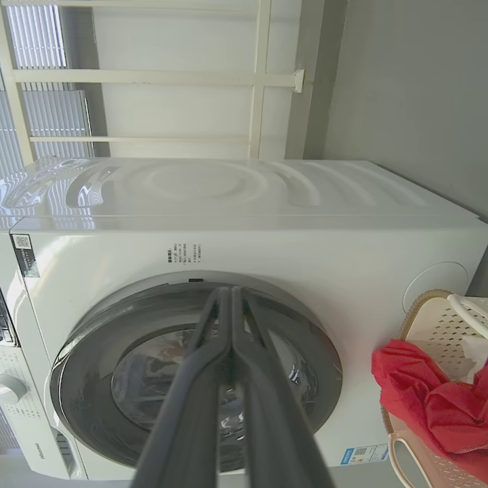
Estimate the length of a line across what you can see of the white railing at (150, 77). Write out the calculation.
Real size ≈ 83.4 cm
Edge pixels: (4, 82), (303, 73)
Size in pixels = √((303 - 4)² + (82 - 73)²) = 299 px
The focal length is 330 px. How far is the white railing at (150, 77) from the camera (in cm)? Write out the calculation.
Depth = focal length × real size / size in pixels = 330 × 83.4 / 299 = 92.0 cm
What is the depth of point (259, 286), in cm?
43.0
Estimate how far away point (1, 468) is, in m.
1.670
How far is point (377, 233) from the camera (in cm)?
42.2
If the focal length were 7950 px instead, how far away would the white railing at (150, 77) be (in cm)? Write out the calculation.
Depth = focal length × real size / size in pixels = 7950 × 83.4 / 299 = 2217.5 cm
